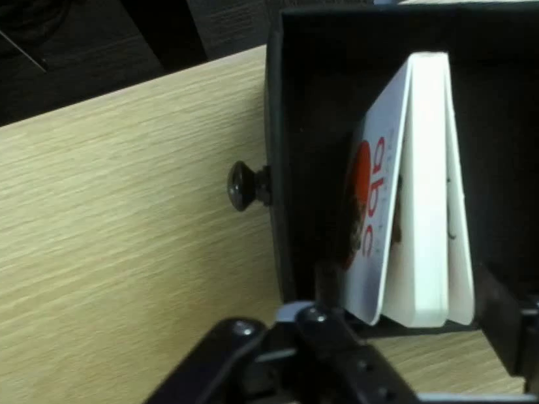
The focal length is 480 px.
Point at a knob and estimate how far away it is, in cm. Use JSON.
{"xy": [248, 184], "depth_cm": 22.4}
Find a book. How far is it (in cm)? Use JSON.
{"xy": [405, 279], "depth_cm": 15.9}
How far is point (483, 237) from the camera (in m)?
0.265
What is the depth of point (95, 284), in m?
0.253
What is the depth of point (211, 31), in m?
1.044
